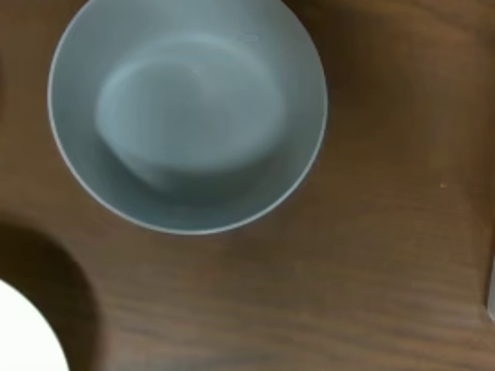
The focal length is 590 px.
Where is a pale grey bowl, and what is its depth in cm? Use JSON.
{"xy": [188, 82], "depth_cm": 30.1}
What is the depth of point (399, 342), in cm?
31.0
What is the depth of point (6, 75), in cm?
28.9
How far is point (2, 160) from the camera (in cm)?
28.6
